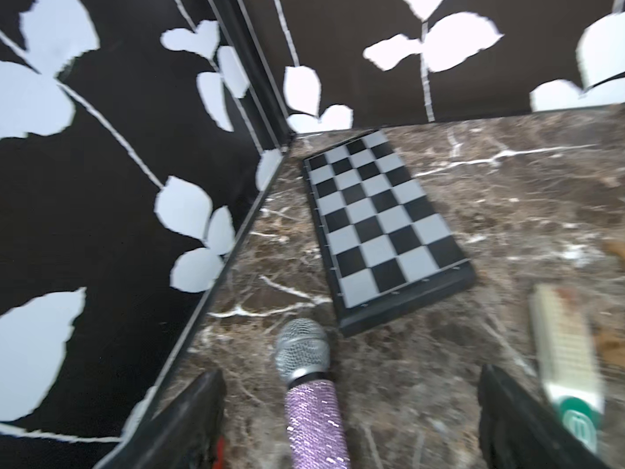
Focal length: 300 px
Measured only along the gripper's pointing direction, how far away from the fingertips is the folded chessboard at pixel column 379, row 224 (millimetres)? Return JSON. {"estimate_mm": 239}
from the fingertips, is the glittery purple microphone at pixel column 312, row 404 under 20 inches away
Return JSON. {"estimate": true}
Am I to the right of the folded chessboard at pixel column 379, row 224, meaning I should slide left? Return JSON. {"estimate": false}
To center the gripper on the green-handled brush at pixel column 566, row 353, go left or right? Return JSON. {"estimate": "right"}
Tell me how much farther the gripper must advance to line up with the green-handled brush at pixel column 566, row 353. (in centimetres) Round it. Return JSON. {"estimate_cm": 9}
